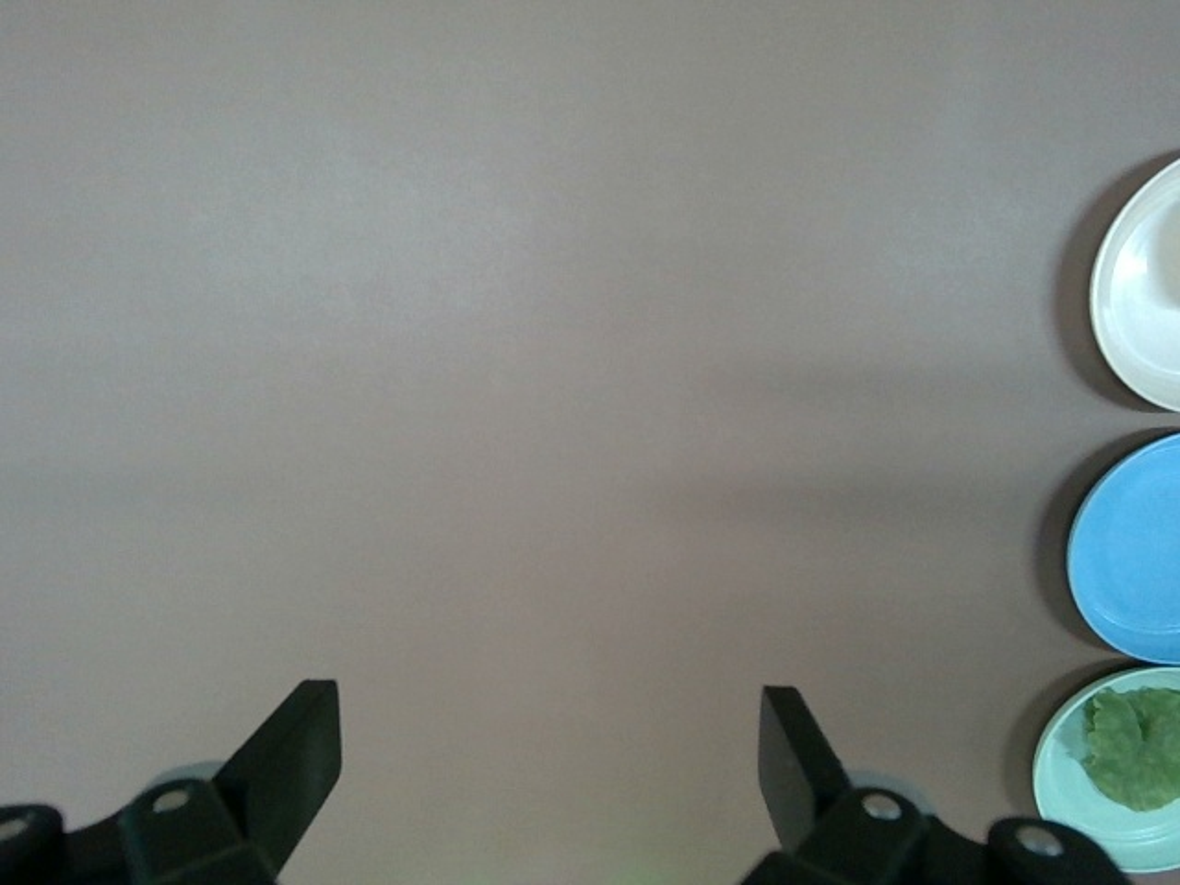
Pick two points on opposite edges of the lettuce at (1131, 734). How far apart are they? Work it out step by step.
Real size: about 10.2 cm
Endpoints: (1131, 692), (1131, 808)
Size in the image = 808 - 692 = 116 px
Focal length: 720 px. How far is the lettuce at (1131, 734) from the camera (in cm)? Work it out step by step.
Depth = focal length * real size / size in the image = 720 * 10.2 / 116 = 63.3 cm
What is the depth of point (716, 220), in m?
0.54
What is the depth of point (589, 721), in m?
0.63
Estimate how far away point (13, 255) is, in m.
0.56
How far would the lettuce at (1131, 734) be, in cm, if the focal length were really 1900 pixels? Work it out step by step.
Depth = focal length * real size / size in the image = 1900 * 10.2 / 116 = 167.1 cm
